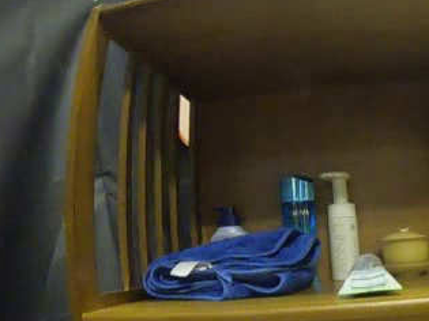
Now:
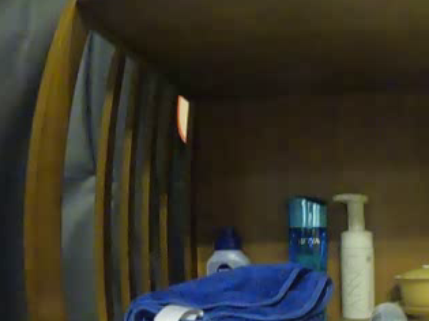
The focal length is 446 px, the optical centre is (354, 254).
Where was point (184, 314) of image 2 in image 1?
[195, 267]
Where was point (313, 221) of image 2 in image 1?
[303, 195]
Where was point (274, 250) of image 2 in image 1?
[270, 224]
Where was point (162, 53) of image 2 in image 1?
[167, 60]
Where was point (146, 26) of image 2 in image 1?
[152, 37]
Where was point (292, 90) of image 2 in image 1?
[279, 86]
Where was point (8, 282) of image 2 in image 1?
[27, 273]
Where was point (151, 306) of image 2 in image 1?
[167, 264]
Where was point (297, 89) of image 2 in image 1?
[284, 85]
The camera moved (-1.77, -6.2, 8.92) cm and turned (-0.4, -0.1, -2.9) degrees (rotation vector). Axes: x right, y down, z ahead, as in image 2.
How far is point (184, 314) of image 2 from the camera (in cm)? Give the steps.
Match in image 1: (195, 267)
Lens distortion: too large to triangulate
Depth ≈ 39.7 cm
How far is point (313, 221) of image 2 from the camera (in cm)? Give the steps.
Match in image 1: (303, 195)
Lens distortion: too large to triangulate
Depth ≈ 60.0 cm
